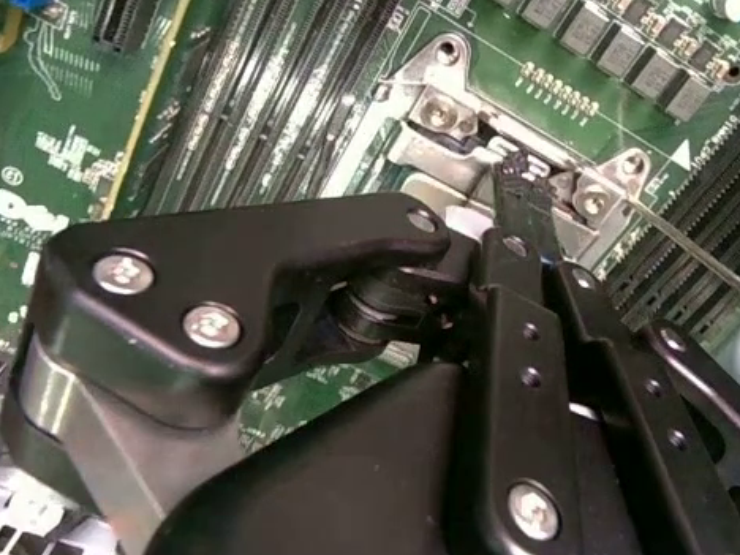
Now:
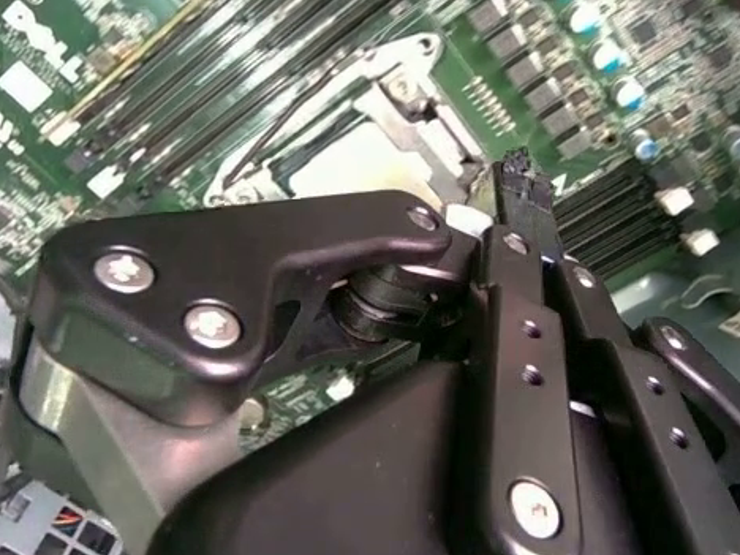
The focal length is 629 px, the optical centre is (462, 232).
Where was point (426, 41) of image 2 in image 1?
[446, 46]
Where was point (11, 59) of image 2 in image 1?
[23, 252]
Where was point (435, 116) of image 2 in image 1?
[493, 133]
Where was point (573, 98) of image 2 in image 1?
[663, 39]
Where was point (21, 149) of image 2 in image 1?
hidden
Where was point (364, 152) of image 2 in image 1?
hidden
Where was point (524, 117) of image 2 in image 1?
[606, 90]
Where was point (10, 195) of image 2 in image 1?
hidden
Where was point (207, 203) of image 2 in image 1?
hidden
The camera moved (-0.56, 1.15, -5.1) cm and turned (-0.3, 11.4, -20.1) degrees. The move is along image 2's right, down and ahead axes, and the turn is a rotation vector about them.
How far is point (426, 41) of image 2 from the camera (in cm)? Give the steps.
In image 1: (446, 46)
Lens distortion: small
Corrected for the turn = (446, 46) rotated by (0.3, -11.4, 20.1) degrees = (388, 24)
Shift in x = 388 - 426 = -38 px
Pixels from centre = 388 - 462 = -74 px
Depth = (focal length * move right - pixels from centre * move ahead) / shift = (629 * (-0.56) - (-74) * (-5.1)) / (-38) = (-352.24 - 377.4) / (-38) = -729.64 / (-38) = 19.2 cm
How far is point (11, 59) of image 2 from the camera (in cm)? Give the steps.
In image 1: (23, 252)
Lens distortion: small
Corrected for the turn = (23, 252) rotated by (0.3, -11.4, 20.1) degrees = (-168, 47)
Shift in x = -168 - 11 = -179 px
Pixels from centre = -168 - 462 = -630 px
Depth = (focal length * move right - pixels from centre * move ahead) / shift = (629 * (-0.56) - (-630) * (-5.1)) / (-179) = (-352.24 - 3213) / (-179) = -3565.24 / (-179) = 19.9 cm
